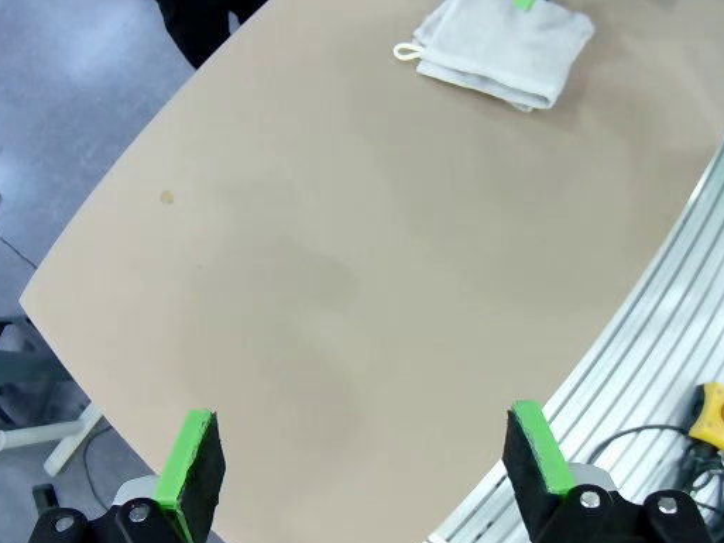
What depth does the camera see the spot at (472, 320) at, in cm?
around 54.2 cm
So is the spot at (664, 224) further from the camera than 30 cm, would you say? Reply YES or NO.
YES
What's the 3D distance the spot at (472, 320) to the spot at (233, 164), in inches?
around 13.3 in
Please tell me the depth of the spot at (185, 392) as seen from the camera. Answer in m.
around 0.563 m
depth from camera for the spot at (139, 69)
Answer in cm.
around 169.4 cm
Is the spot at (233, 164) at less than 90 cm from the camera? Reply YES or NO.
YES
